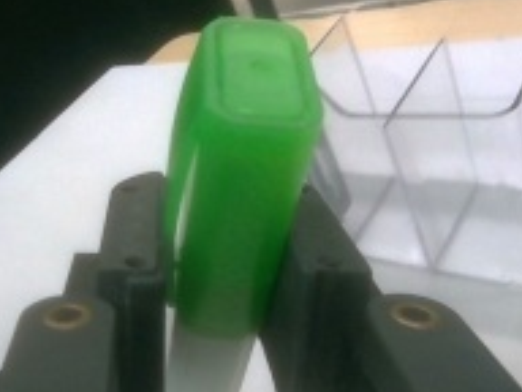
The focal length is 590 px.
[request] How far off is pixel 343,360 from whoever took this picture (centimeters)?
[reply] 8.0 cm
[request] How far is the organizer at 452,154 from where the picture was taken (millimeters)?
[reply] 217 mm
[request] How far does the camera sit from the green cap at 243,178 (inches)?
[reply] 2.9 in
